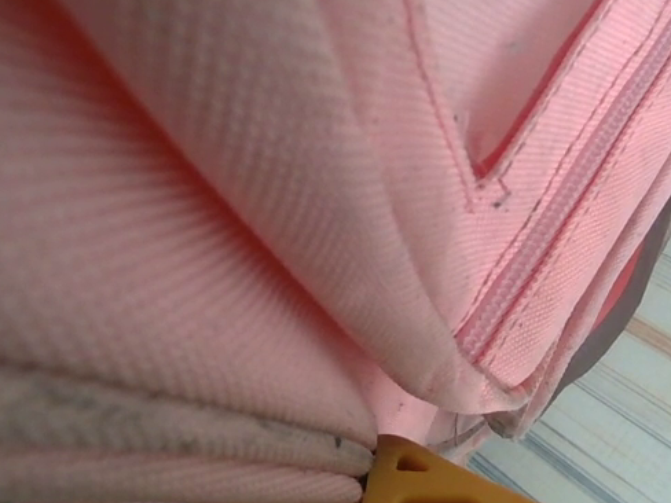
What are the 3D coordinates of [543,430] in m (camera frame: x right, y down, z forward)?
(0.300, 0.258, 0.750)

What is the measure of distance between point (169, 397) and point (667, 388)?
0.835 meters

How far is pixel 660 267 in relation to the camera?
2.546ft

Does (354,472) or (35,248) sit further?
(354,472)

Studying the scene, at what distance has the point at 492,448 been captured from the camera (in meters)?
0.765

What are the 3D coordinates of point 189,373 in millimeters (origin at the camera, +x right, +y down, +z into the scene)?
(-13, 11, 49)

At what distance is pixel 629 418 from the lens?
2.351ft

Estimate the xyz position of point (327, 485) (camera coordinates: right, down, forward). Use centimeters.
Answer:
(-0.1, 3.0, 6.7)

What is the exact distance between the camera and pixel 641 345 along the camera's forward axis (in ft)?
2.447

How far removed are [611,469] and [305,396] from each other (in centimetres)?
79.2

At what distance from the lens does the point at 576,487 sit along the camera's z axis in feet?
2.322

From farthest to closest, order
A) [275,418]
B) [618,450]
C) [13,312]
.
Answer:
1. [618,450]
2. [275,418]
3. [13,312]

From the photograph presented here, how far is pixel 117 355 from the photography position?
43 millimetres

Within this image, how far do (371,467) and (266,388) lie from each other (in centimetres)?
3.1

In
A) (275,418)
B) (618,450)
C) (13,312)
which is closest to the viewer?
(13,312)

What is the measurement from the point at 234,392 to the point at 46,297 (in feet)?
0.070

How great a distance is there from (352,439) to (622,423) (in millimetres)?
785

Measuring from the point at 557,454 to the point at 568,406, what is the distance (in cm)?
7.0

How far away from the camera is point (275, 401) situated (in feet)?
0.190

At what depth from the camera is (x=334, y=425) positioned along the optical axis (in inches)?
2.67

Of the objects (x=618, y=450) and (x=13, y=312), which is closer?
(x=13, y=312)

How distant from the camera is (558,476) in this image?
72.1cm
